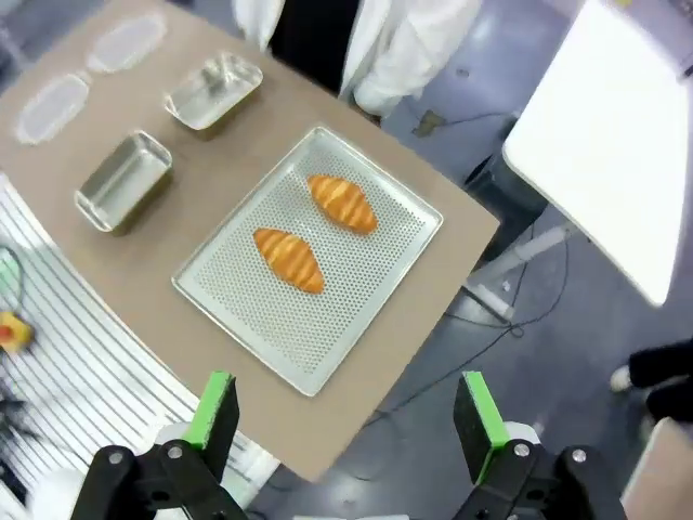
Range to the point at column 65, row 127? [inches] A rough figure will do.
~26in
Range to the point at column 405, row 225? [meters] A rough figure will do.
~0.71m
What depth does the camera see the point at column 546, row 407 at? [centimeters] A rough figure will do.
~158cm
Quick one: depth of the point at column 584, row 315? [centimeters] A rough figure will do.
~171cm
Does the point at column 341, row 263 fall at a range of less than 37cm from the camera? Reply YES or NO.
NO
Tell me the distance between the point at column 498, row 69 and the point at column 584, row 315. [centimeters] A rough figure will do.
~149cm
